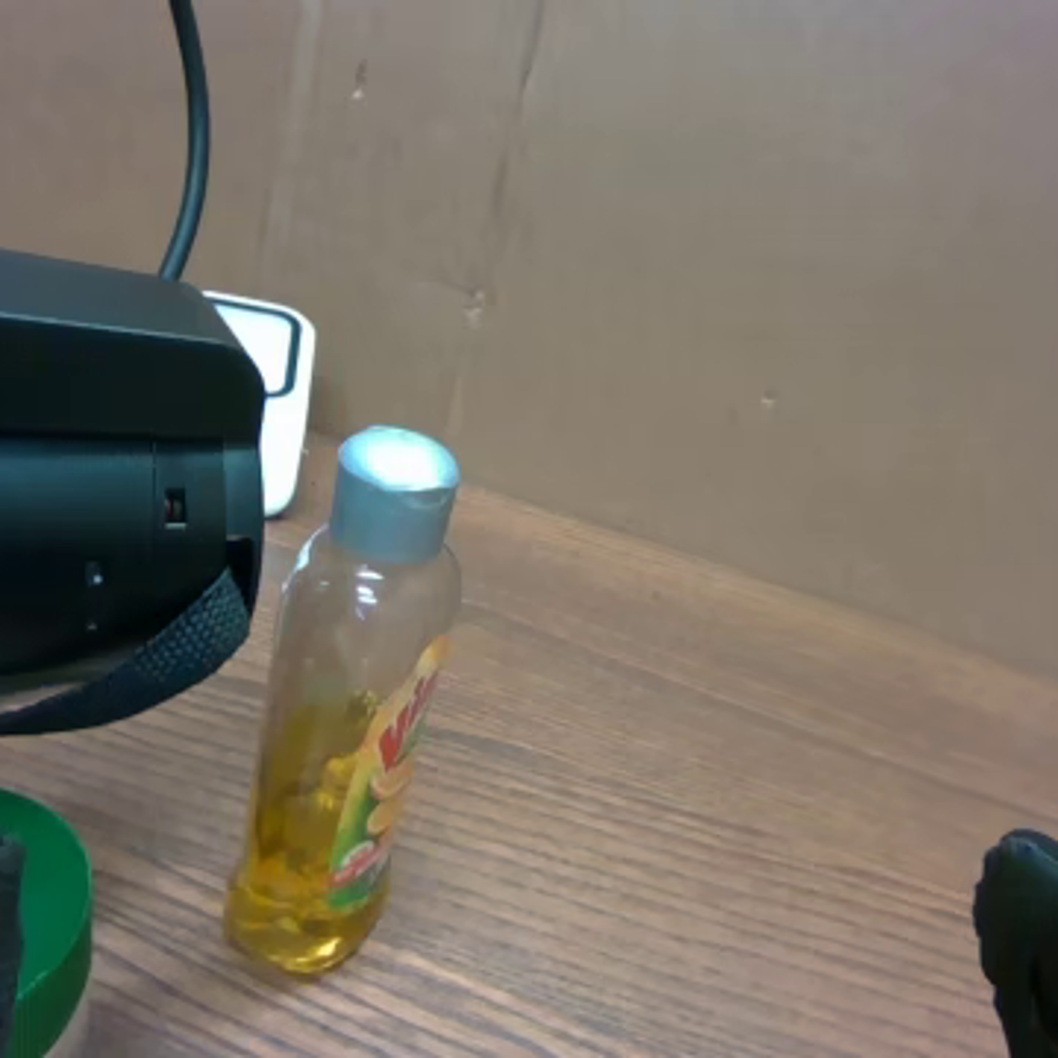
the yellow bottle at pixel (371, 589) width across:
0.042m
